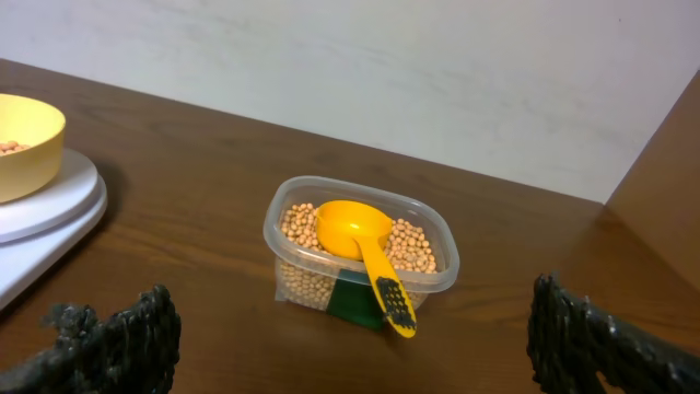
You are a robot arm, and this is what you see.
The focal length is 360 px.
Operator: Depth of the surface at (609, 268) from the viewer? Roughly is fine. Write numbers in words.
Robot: nineteen inches
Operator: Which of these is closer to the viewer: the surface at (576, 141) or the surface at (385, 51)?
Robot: the surface at (385, 51)
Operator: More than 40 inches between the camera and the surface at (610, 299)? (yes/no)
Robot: no
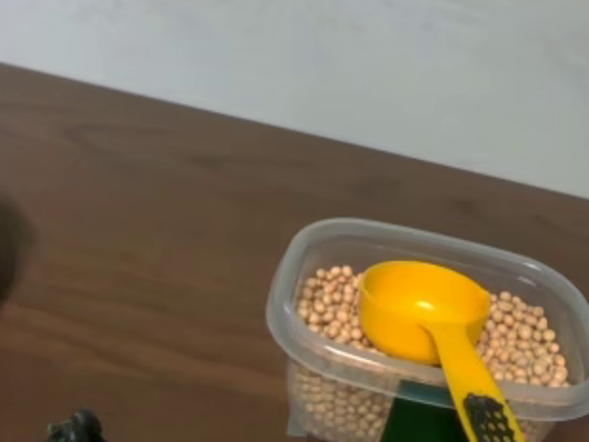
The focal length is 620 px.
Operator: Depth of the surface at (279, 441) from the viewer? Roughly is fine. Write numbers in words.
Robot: twelve inches
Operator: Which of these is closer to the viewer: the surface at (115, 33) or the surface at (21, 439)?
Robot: the surface at (21, 439)
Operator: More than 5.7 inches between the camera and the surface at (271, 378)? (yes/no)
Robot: yes
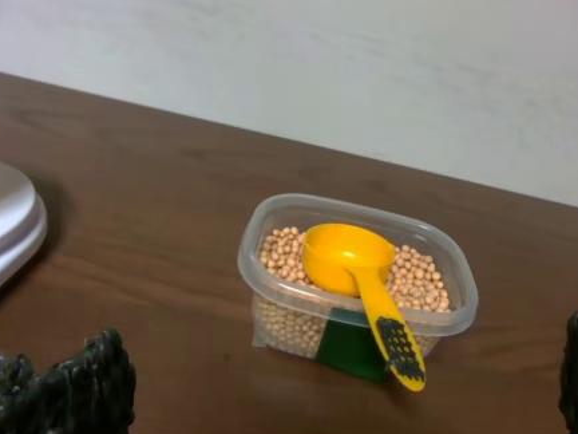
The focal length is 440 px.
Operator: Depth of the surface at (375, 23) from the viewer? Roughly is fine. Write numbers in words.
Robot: twenty-one inches
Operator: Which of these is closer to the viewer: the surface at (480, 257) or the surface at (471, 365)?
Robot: the surface at (471, 365)
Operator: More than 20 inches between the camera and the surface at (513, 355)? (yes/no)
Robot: no
